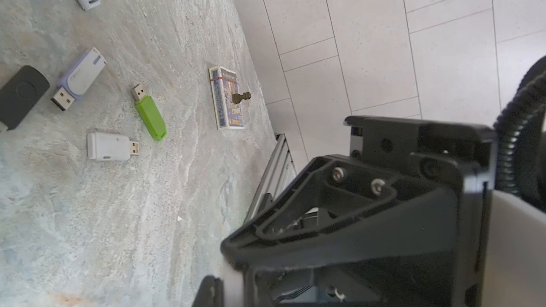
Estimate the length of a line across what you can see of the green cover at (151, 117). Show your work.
Actual size ≈ 4.1 cm
Opposite edges: (141, 99), (163, 137)
Size in pixels = √((163 - 141)² + (137 - 99)²) = 44 px
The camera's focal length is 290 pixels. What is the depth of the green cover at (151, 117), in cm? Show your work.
Depth = focal length · actual size / size in pixels = 290 · 4.1 / 44 = 27.0 cm
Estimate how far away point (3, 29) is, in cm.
18.3
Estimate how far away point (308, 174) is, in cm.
13.4
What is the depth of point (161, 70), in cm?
32.2
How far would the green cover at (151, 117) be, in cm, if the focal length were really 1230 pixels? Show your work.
Depth = focal length · actual size / size in pixels = 1230 · 4.1 / 44 = 114.6 cm
